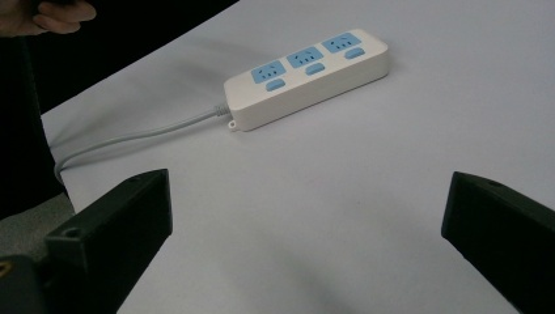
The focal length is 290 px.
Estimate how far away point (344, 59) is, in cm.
27.3
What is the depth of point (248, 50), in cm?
41.6
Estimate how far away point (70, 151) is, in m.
0.371
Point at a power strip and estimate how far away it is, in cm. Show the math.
Location: (343, 62)
Edge pixels: (229, 108), (385, 45)
Size in the image = sqrt((385 - 229)**2 + (108 - 45)**2) = 168 px
Actual size ~ 16.1 cm
Depth = focal length * actual size / size in the image = 290 * 16.1 / 168 = 27.8 cm
